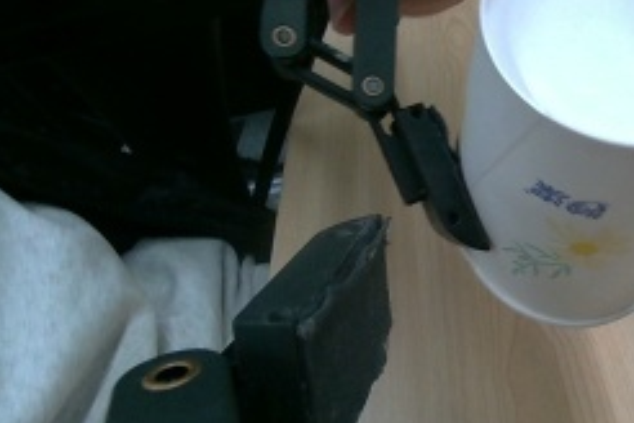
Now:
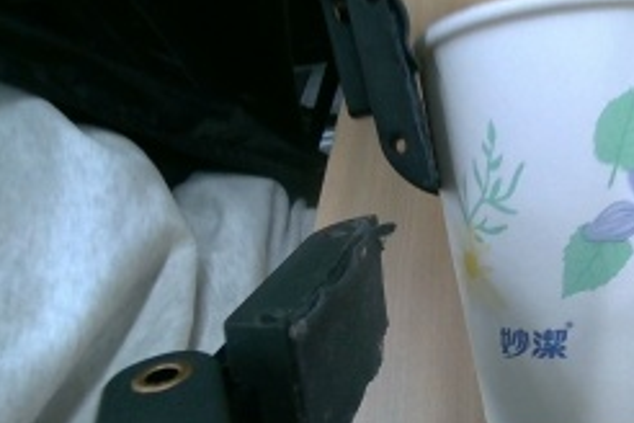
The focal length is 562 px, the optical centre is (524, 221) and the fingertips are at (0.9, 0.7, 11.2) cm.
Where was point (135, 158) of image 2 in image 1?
[84, 231]
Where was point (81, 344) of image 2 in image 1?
[47, 417]
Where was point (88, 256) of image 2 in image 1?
[48, 332]
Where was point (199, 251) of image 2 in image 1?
[157, 317]
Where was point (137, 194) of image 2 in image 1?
[92, 267]
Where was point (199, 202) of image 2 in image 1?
[149, 268]
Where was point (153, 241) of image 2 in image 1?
[111, 311]
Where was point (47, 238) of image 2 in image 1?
[1, 318]
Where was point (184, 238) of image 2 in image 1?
[141, 306]
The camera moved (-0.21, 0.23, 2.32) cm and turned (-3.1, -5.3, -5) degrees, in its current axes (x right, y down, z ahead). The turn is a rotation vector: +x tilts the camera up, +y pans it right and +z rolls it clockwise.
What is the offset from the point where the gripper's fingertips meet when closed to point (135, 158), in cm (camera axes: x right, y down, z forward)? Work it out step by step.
Same point in image 1: (84, 231)
Lens distortion: small
Without the rotation = (84, 231) rotated by (3.1, 5.3, 5) degrees = (164, 167)
Disparity in x = 164 − 135 = 29 px
Pixels from centre = 164 − 524 = -360 px
Depth = (focal length × move right − pixels from centre × move ahead) / disparity = (562 × (-0.21) − (-360) × 2.32) / 29 = (-118.02 − (-835.2)) / 29 = 717.18 / 29 = 24.7 cm
Right of the camera ≈ -17.3 cm
Down from the camera ≈ -2.8 cm
Offset = (right, down, depth) − fingertips = (-17.3, -2.8, 24.7) − (0.9, 0.7, 11.2) = (-18.2, -3.5, 13.5) cm
If I closed now, would that point be between the fingertips? no
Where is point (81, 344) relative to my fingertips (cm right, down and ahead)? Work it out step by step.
Same point in image 1: (47, 417)
Lens distortion: small
Without the rotation = (47, 417) rotated by (3.1, 5.3, 5) degrees = (124, 335)
Disparity in x = 124 − 81 = 43 px
Pixels from centre = 124 − 524 = -400 px
Depth = (focal length × move right − pixels from centre × move ahead) / disparity = (562 × (-0.21) − (-400) × 2.32) / 43 = (-118.02 − (-928)) / 43 = 809.98 / 43 = 18.8 cm
Right of the camera ≈ -15.0 cm
Down from the camera ≈ 4.2 cm
Offset = (right, down, depth) − fingertips = (-15.0, 4.2, 18.8) − (0.9, 0.7, 11.2) = (-15.9, 3.5, 7.6) cm
If I closed now, would that point be between the fingertips? no
